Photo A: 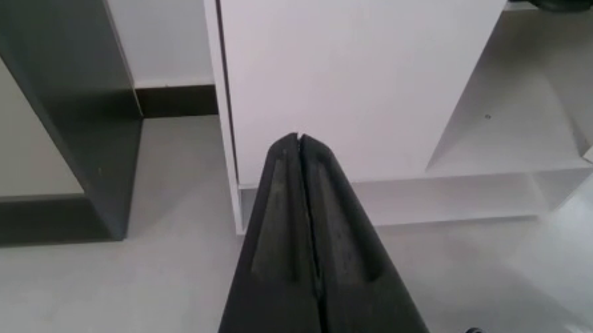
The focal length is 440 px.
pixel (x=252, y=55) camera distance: 30.8 centimeters.
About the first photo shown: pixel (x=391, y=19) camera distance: 29.8 centimeters.
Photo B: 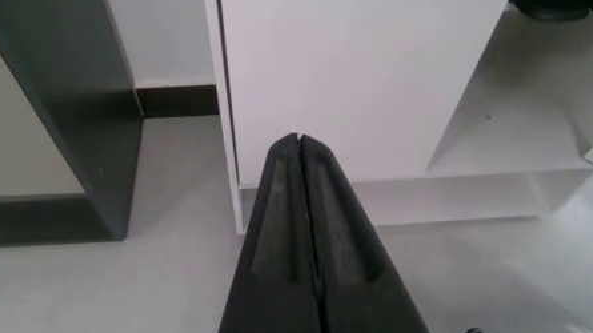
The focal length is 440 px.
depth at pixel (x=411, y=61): 33.1 centimeters.
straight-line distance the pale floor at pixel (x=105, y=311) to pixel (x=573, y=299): 53.0 centimeters.
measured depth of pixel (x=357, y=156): 41.9 centimeters.
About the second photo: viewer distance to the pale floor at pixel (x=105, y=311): 47.0 centimeters.
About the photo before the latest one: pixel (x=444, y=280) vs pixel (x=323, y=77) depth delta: 18.5 centimeters.
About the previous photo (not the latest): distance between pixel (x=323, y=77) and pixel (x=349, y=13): 5.7 centimeters.
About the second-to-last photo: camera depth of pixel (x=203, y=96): 61.5 centimeters.
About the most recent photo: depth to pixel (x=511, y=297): 51.1 centimeters.
